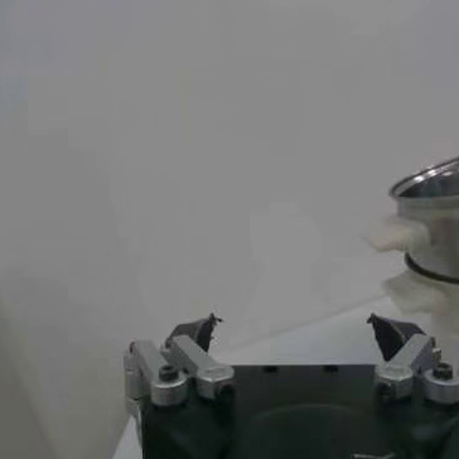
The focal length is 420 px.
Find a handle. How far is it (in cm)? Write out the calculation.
Pixel: (400, 233)
Opposite edges: (367, 233), (428, 233)
Apparent size = 428 - 367 = 61 px
Actual size ≈ 5.5 cm
Distance from the camera = focal length * actual size / apparent size = 420 * 5.5 / 61 = 37.9 cm
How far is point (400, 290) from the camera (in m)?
0.403
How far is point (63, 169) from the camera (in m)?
0.612
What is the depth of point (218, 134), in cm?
63.5
